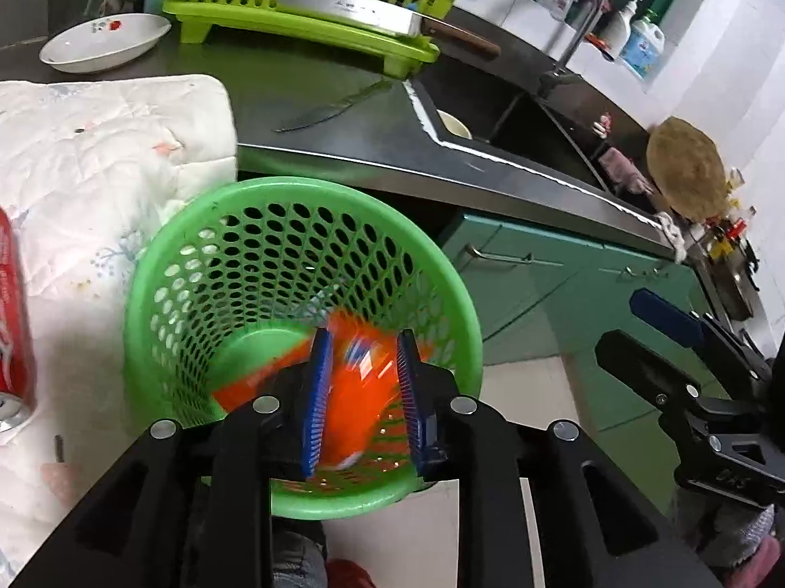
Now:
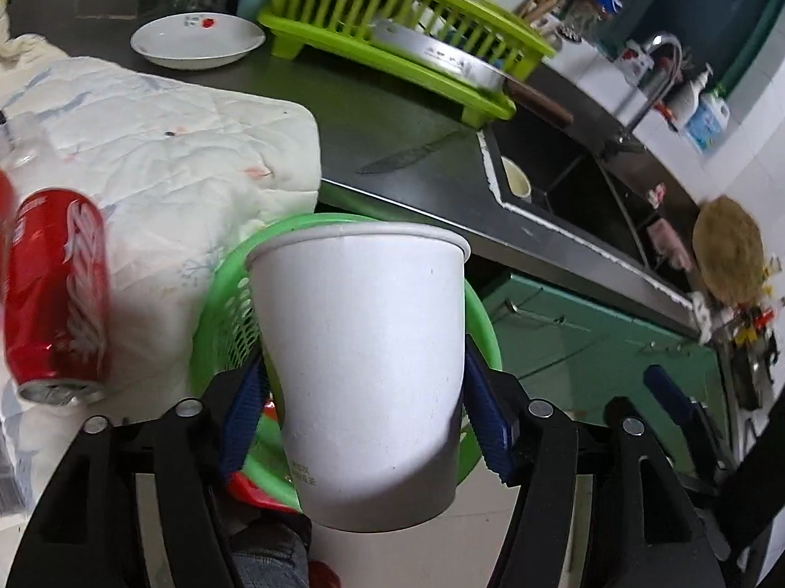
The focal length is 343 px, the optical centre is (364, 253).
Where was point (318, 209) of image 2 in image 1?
[240, 177]
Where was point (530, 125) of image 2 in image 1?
[461, 76]
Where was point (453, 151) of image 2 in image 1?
[379, 101]
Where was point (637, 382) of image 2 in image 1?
[624, 312]
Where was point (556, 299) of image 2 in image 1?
[519, 236]
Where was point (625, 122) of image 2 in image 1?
[558, 56]
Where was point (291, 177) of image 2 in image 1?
[203, 146]
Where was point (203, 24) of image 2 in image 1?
[110, 27]
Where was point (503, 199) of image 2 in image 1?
[441, 138]
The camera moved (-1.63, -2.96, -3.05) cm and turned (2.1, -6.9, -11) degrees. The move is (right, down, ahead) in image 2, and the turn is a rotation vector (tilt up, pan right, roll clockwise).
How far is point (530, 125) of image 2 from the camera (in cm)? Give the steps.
Same point in image 1: (461, 76)
Lens distortion: too large to triangulate
Depth by eye ~ 71.0 cm
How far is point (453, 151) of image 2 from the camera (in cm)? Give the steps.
Same point in image 1: (379, 101)
Lens distortion: too large to triangulate
Depth by eye ~ 42.2 cm
